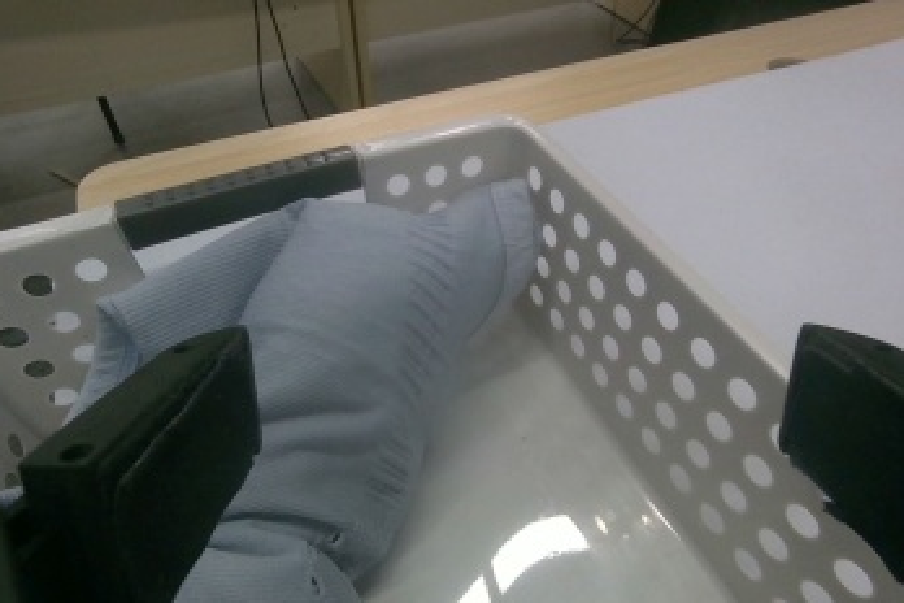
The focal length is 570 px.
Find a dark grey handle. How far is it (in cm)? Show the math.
Location: (162, 214)
Edges: (119, 227), (357, 161)
Size in the image = sqrt((357 - 119)^2 + (227 - 161)^2) = 247 px
Actual size ≈ 7.7 cm
Distance = focal length * actual size / size in the image = 570 * 7.7 / 247 = 17.8 cm
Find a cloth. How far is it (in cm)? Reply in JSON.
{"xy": [362, 287], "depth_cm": 16.2}
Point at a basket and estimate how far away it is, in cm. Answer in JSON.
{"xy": [619, 508], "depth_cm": 19.5}
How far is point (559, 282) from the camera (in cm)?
21.4
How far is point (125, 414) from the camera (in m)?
0.066
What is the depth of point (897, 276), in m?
0.282
